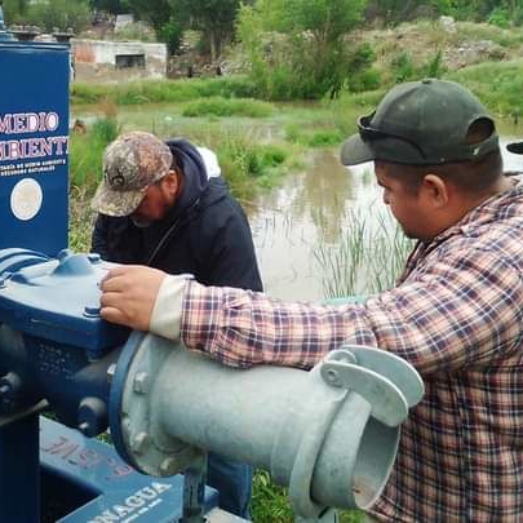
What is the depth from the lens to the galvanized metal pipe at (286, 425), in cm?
108.7
